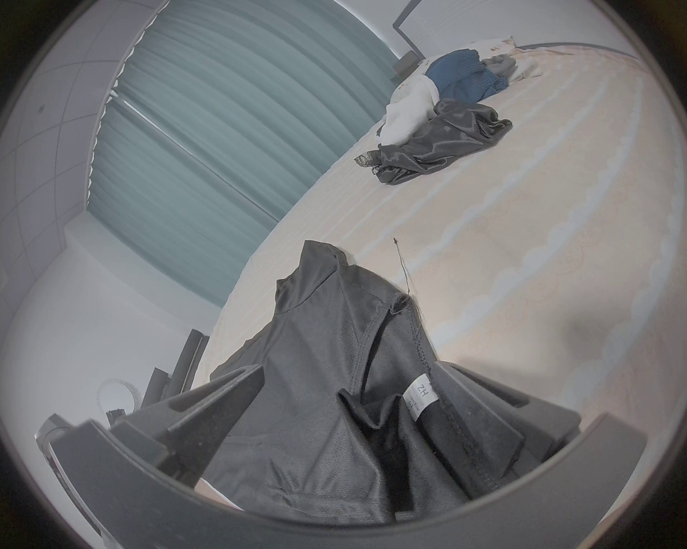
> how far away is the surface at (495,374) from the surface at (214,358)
Roughly 0.836 m in a straight line.
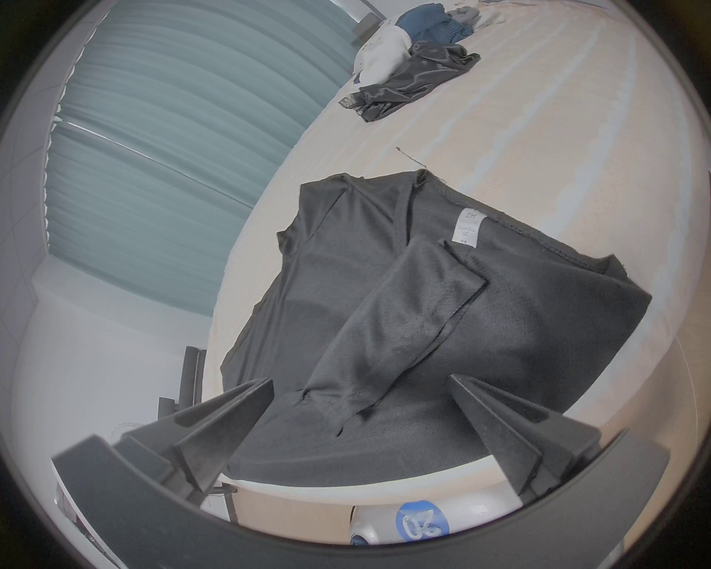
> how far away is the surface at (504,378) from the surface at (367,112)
Roughly 0.432 m in a straight line.
